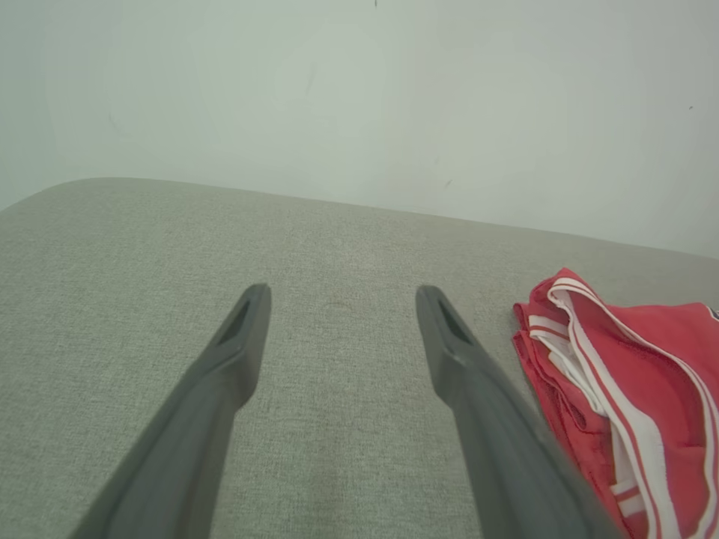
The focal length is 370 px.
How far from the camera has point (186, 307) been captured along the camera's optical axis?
0.249 m

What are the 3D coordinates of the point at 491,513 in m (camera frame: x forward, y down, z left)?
(0.066, 0.045, -0.025)

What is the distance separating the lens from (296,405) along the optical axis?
203 millimetres

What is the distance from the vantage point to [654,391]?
231 millimetres

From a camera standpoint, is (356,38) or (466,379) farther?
(356,38)

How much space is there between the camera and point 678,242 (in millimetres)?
790

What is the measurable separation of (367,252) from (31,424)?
0.902 feet

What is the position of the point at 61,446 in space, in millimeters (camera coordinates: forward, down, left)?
(161, 89, 149)

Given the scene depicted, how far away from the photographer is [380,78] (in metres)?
0.583

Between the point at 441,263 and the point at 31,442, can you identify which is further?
the point at 441,263

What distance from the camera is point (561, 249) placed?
1.491 ft

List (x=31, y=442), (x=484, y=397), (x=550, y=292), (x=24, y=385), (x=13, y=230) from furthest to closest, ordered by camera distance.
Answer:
(x=13, y=230), (x=550, y=292), (x=24, y=385), (x=31, y=442), (x=484, y=397)

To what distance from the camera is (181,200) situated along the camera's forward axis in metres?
0.402

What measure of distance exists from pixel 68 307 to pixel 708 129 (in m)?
0.983

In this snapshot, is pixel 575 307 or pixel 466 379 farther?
pixel 575 307

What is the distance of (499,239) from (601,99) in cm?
39.1

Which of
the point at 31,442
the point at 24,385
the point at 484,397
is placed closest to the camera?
the point at 484,397

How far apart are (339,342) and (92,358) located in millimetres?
155

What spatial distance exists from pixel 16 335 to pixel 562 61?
76.2 centimetres

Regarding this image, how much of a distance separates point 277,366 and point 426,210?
541mm

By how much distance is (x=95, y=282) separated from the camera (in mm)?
257

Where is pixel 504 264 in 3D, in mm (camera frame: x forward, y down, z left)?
(385, -5, -149)

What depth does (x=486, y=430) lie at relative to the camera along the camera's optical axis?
70 mm
